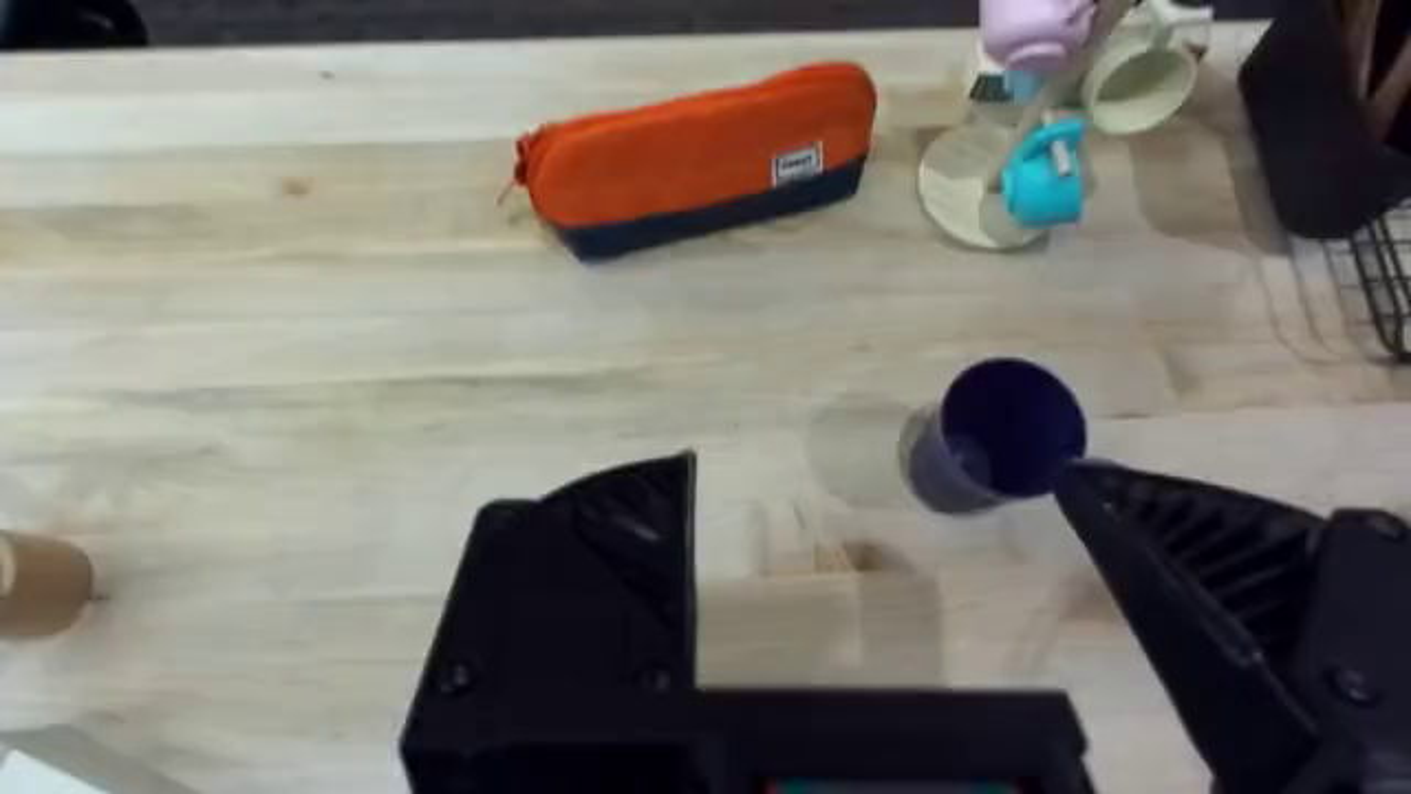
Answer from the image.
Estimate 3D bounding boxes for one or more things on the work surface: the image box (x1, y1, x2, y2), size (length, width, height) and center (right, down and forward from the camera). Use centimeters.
dark blue cup: [908, 360, 1087, 514]; [7.8, 7.1, 9.5]; [15.8, 3.0, 46.9] cm
orange pencil case: [514, 62, 875, 260]; [22.8, 5.5, 9.8]; [0.0, -14.8, 52.5] cm

